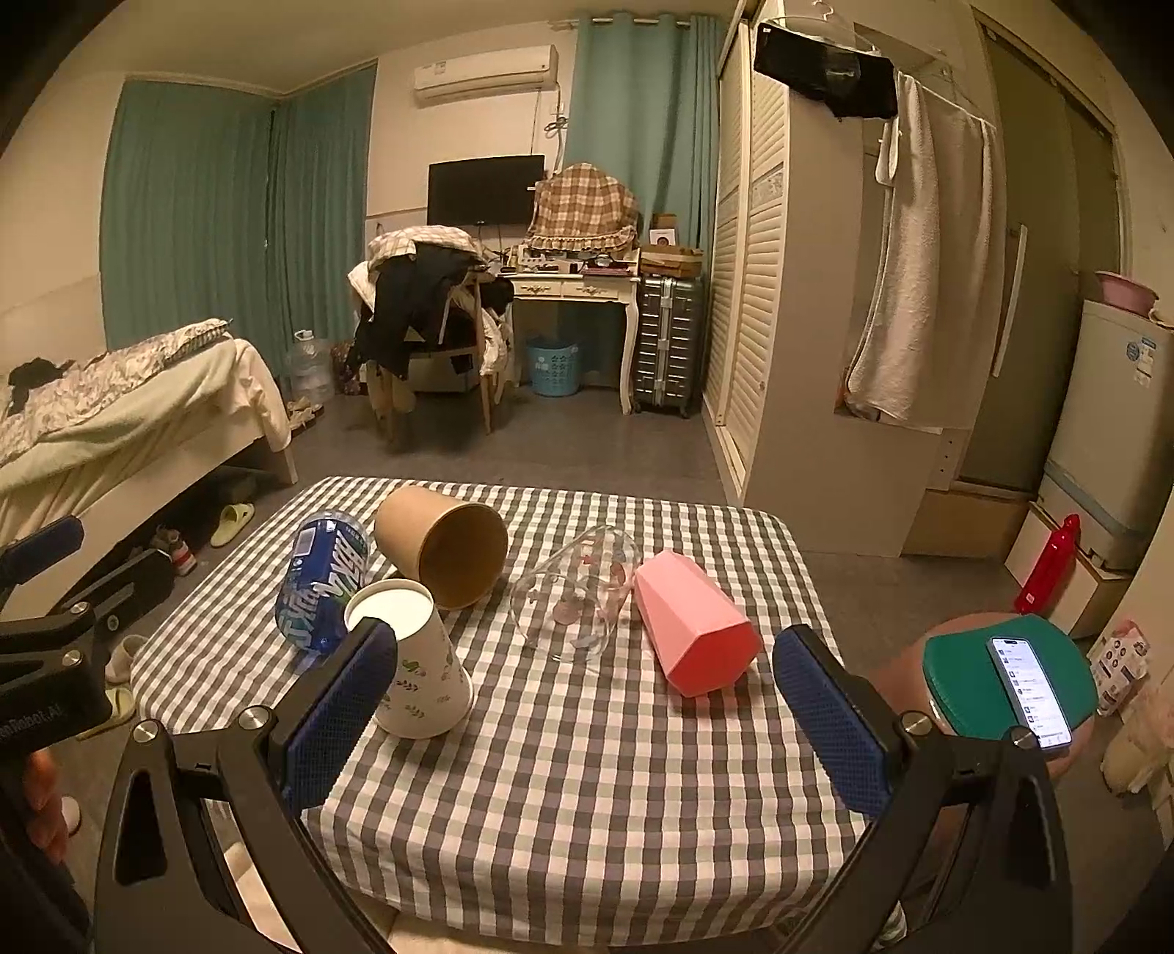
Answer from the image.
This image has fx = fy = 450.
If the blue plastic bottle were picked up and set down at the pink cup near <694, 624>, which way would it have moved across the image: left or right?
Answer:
right
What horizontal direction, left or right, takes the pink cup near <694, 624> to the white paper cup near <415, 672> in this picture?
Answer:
left
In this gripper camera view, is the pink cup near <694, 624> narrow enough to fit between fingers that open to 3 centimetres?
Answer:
no
